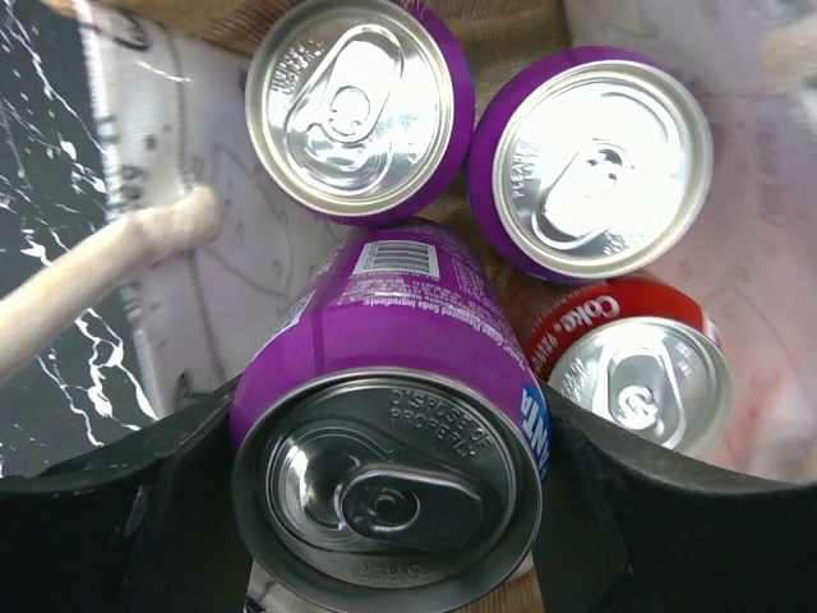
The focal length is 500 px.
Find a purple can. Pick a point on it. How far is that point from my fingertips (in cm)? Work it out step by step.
Where the fingertips would meet: pixel (393, 373), depth ≈ 14.9 cm
Purple can: pixel (389, 422), depth ≈ 8.1 cm
Forward = object depth − fingertip depth = 8.1 − 14.9 = -6.8 cm
Right of the fingertips ≈ 0.0 cm
Down from the fingertips ≈ -0.1 cm
Total distance = √(forward² + right² + down²) = √((-6.8)² + 0.0² + (-0.1)²) = 6.8 cm
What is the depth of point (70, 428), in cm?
31.1
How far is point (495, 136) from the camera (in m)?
0.129
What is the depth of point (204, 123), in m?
0.121
